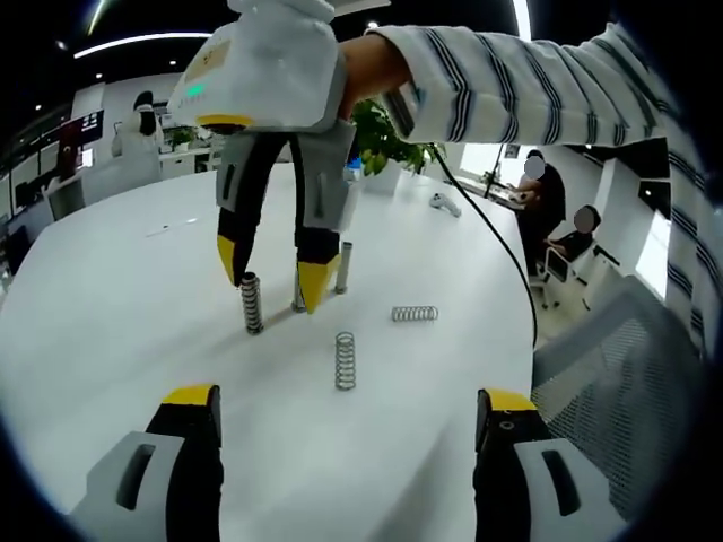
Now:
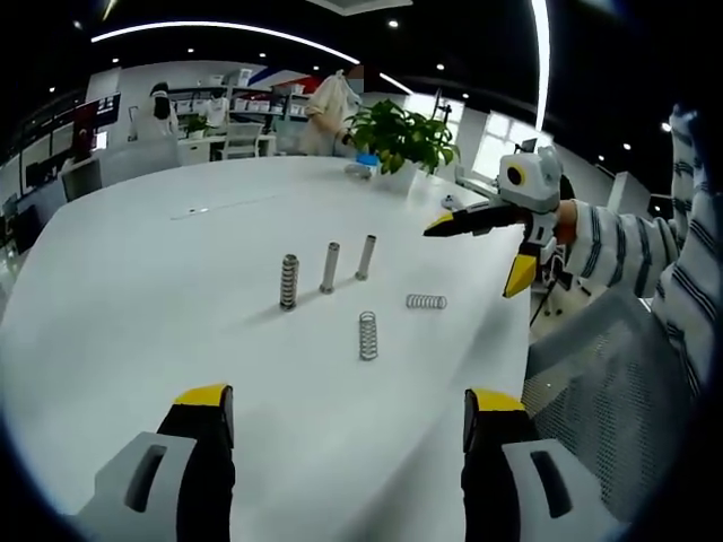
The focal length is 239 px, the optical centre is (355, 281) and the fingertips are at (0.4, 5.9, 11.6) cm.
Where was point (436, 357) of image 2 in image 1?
[428, 379]
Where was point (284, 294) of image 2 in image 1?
[248, 316]
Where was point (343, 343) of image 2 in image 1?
[317, 372]
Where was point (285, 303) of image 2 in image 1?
[251, 326]
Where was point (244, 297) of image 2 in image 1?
[210, 320]
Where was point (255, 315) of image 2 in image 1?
[220, 341]
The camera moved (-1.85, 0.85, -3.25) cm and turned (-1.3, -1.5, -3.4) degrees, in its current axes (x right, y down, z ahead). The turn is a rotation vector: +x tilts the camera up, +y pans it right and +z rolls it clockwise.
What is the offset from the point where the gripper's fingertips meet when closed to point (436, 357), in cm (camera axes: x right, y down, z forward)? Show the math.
Match in image 1: (428, 379)
Lens distortion: too large to triangulate
Depth ≈ 22.0 cm
Right of the camera ≈ 8.1 cm
Down from the camera ≈ 7.6 cm
Offset = (right, down, depth) − fingertips = (8.1, 7.6, 22.0) − (0.4, 5.9, 11.6) = (7.7, 1.7, 10.4) cm
Between the fingers? no
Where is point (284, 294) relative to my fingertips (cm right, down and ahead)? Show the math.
Match in image 1: (248, 316)
Lens distortion: too large to triangulate
Depth ≈ 22.1 cm
Right of the camera ≈ -6.8 cm
Down from the camera ≈ 1.2 cm
Offset = (right, down, depth) − fingertips = (-6.8, 1.2, 22.1) − (0.4, 5.9, 11.6) = (-7.2, -4.7, 10.5) cm
Between the fingers? no
